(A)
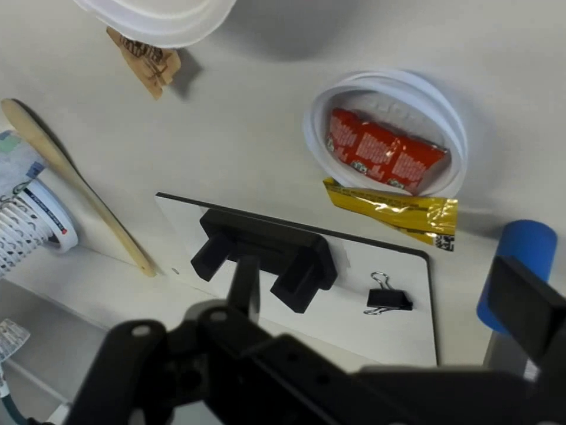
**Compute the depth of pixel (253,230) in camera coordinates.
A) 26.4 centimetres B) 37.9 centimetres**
B) 37.9 centimetres

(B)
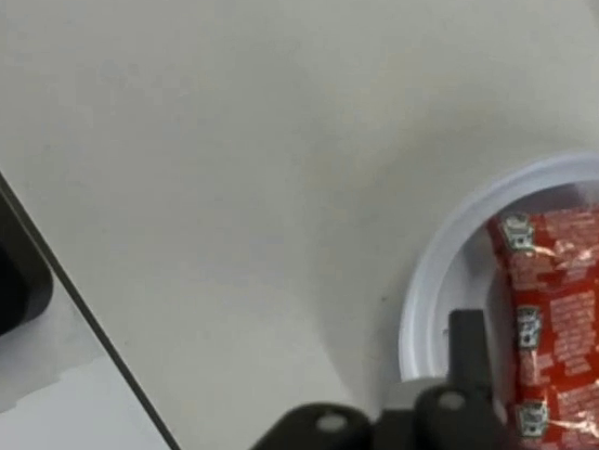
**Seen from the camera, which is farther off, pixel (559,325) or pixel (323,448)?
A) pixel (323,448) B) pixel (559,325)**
B) pixel (559,325)

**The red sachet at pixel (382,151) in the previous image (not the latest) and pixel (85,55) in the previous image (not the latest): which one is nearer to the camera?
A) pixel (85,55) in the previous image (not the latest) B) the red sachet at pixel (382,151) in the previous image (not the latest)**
B) the red sachet at pixel (382,151) in the previous image (not the latest)

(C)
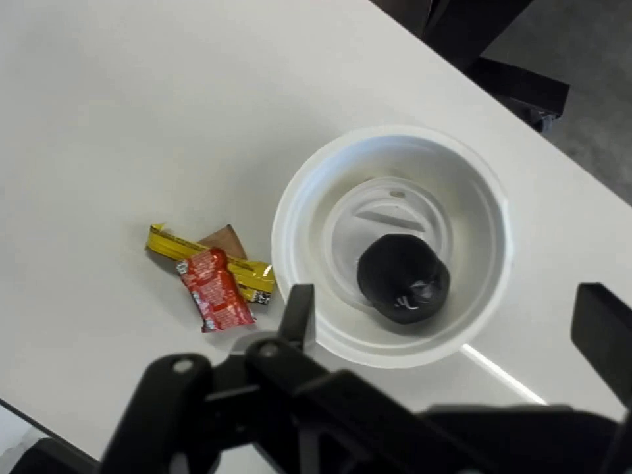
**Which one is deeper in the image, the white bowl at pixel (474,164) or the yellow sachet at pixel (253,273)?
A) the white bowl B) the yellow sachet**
B) the yellow sachet

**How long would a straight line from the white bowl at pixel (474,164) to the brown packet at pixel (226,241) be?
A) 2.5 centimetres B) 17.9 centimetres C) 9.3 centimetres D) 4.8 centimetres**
B) 17.9 centimetres

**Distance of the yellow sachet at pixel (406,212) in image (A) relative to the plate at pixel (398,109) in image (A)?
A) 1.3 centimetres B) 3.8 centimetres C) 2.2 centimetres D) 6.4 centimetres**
D) 6.4 centimetres

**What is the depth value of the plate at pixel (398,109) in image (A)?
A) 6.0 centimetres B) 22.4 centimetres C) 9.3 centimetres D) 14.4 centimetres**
B) 22.4 centimetres

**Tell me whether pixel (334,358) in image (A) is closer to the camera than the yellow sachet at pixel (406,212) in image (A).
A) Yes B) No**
B) No

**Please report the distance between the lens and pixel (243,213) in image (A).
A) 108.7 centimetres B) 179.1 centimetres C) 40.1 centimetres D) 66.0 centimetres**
C) 40.1 centimetres

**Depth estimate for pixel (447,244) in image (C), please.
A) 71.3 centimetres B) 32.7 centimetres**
B) 32.7 centimetres

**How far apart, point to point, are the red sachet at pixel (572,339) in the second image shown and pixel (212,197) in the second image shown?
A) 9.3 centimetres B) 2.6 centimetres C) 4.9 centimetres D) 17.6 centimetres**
A) 9.3 centimetres

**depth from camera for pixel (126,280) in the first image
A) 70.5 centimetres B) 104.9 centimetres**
A) 70.5 centimetres

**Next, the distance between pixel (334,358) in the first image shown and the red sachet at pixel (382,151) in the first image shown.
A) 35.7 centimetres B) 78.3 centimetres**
A) 35.7 centimetres

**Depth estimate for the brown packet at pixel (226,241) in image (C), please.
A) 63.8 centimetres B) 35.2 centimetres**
B) 35.2 centimetres

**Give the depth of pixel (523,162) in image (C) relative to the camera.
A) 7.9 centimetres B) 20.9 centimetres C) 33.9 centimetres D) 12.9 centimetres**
C) 33.9 centimetres

